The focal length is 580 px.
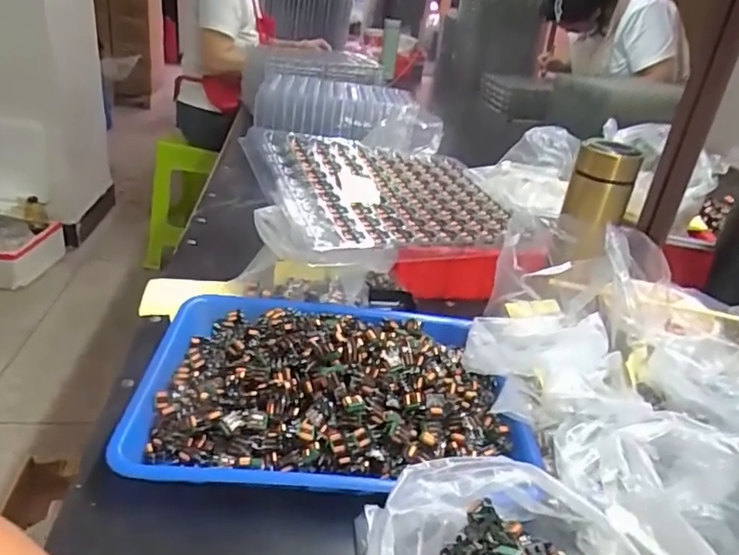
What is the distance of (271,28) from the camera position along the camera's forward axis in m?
2.003

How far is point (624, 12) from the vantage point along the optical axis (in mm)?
1801

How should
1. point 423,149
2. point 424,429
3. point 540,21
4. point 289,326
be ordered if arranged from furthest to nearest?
point 540,21 → point 423,149 → point 289,326 → point 424,429

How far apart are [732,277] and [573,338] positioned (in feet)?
1.201

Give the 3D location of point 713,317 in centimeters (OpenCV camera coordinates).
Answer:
(35.9, 4.1, 60.1)

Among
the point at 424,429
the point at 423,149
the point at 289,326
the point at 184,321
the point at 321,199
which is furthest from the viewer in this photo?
the point at 423,149

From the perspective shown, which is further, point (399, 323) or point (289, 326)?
point (399, 323)

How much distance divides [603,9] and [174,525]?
1.948m

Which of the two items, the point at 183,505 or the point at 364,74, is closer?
the point at 183,505

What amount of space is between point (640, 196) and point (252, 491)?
1.991 feet

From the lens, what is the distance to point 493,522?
12.98 inches

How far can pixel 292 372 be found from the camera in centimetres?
47.9

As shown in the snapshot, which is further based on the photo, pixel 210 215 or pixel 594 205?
pixel 210 215

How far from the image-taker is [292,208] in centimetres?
62.1

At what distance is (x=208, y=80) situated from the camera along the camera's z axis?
1.800 meters

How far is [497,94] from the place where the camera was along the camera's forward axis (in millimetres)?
1981

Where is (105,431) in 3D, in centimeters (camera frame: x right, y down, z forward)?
(-21.0, 12.2, 45.8)

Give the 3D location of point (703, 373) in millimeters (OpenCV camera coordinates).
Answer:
(294, 85, 508)

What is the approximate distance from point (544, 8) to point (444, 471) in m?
1.912

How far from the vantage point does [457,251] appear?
67.0cm

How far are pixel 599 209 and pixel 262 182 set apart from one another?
0.375 meters

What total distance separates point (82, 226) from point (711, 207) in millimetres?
1982

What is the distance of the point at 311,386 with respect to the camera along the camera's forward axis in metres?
0.477
